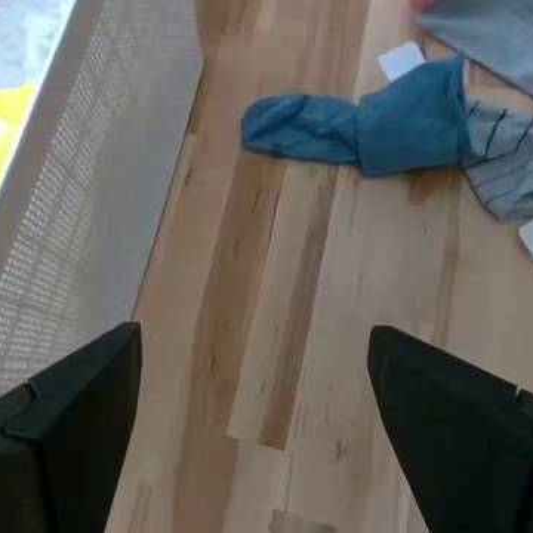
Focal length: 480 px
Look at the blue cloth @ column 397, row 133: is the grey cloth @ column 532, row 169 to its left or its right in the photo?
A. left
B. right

B

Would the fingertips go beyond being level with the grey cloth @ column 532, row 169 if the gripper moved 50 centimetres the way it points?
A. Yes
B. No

A

